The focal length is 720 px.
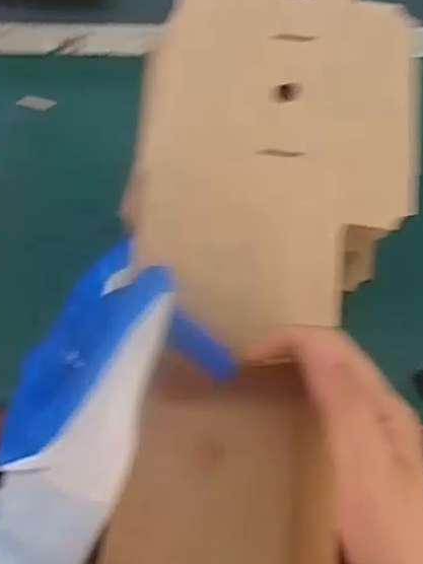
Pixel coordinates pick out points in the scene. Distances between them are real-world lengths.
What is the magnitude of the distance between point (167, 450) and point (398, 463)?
10.9 centimetres

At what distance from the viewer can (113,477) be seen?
0.31 metres

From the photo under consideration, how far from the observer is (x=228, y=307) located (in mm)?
485

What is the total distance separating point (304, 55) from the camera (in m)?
0.56

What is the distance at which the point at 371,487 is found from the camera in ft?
1.04

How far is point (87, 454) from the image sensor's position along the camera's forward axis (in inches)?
11.89

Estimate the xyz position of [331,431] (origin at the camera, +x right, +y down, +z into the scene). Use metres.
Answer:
(0.050, 0.063, 0.323)

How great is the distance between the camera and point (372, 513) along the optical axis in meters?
0.32

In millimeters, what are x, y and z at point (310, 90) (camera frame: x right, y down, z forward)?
(76, -147, 548)

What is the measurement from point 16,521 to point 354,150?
0.35 metres

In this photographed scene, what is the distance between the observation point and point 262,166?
20.67 inches

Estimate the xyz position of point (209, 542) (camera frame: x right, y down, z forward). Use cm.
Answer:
(-0.2, 12.3, 36.3)

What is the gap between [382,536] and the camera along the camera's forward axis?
1.032ft

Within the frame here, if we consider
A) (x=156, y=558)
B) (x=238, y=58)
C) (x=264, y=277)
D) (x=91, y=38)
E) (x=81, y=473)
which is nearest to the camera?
(x=81, y=473)

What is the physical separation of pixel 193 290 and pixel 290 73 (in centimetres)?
19.5

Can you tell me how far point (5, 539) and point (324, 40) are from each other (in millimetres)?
429

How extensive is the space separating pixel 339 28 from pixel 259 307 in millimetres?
242

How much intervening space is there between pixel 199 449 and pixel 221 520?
0.111 feet

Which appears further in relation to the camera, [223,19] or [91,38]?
[91,38]

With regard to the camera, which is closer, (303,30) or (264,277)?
(264,277)

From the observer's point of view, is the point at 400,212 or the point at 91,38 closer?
the point at 400,212

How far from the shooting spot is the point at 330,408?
1.057 ft

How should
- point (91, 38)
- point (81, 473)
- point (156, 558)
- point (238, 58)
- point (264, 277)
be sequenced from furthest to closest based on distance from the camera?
1. point (91, 38)
2. point (238, 58)
3. point (264, 277)
4. point (156, 558)
5. point (81, 473)
